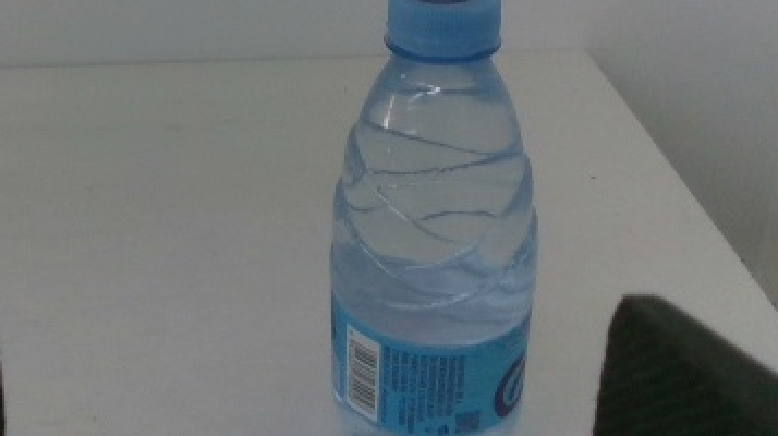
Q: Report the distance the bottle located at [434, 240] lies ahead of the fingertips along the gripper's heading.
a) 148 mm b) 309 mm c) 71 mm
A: a
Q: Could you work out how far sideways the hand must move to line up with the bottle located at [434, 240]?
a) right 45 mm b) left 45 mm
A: a
